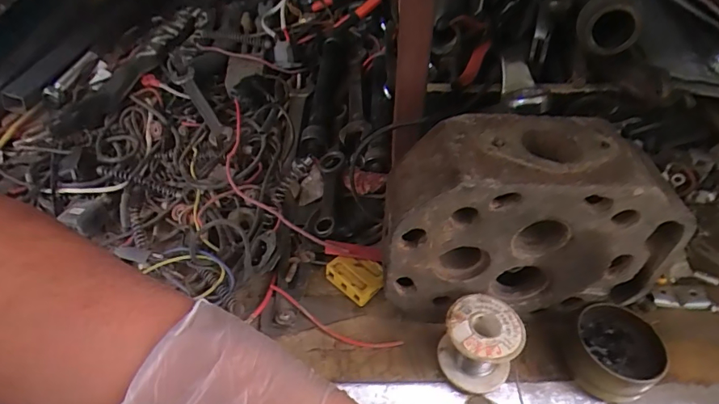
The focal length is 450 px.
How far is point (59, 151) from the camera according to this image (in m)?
0.501

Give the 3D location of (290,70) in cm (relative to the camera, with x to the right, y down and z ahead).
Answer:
(-8.7, -16.5, 57.2)

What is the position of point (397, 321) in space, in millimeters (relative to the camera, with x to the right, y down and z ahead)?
(33, 102, 388)

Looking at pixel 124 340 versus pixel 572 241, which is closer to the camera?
pixel 124 340

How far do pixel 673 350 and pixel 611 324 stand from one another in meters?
0.057

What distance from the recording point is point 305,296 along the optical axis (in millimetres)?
407

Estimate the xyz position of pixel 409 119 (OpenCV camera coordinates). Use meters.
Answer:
(0.044, -0.073, 0.400)

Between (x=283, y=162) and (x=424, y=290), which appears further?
(x=283, y=162)

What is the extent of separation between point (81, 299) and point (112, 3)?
77.2 centimetres

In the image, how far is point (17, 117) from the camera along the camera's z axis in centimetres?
54.8

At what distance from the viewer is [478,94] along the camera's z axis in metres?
0.446

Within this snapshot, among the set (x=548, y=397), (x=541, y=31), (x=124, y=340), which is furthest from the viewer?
(x=541, y=31)

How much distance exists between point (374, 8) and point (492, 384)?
498 mm

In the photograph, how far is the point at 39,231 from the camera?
20.6 centimetres

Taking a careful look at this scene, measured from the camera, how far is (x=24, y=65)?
26.28 inches

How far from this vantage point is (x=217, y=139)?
0.498 metres

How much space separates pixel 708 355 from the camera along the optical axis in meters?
0.366

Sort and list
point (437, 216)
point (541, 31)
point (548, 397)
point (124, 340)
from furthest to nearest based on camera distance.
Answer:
point (541, 31)
point (548, 397)
point (437, 216)
point (124, 340)

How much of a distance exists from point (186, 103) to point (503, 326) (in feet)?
1.469

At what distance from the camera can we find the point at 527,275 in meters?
0.363

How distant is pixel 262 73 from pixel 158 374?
1.449ft

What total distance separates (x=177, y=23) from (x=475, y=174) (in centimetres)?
56.1

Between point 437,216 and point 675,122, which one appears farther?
point 675,122
